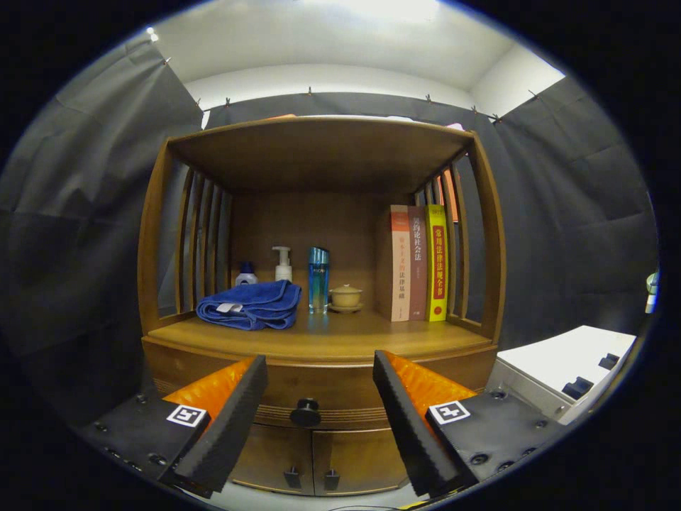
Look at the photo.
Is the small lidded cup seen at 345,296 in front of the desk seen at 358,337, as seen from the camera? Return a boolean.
false
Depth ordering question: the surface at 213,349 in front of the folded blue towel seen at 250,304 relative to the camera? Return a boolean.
true
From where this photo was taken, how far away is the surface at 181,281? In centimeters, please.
38.0
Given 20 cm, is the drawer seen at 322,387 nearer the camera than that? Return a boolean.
false
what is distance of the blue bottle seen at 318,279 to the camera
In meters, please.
0.591
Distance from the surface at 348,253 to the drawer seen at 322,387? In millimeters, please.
453
